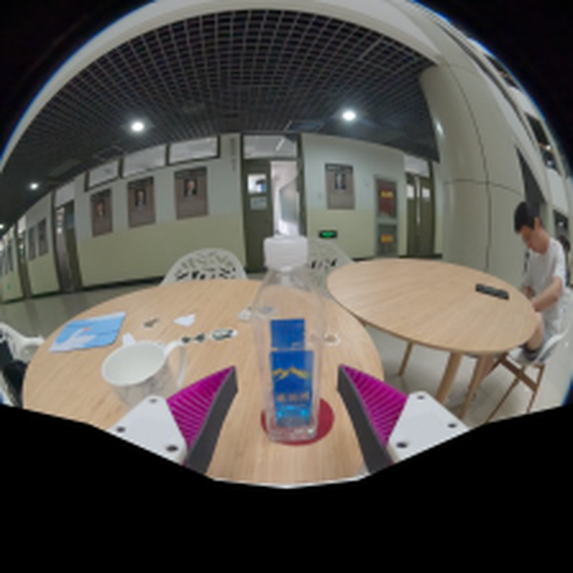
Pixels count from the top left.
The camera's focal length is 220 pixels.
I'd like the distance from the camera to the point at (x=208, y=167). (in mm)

3361 millimetres

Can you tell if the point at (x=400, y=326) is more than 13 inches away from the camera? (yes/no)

yes

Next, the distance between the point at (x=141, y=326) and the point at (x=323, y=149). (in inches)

166.0 inches

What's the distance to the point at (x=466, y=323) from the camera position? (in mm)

406 millimetres

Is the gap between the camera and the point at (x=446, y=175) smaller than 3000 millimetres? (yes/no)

yes

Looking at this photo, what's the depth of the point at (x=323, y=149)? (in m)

3.590 metres

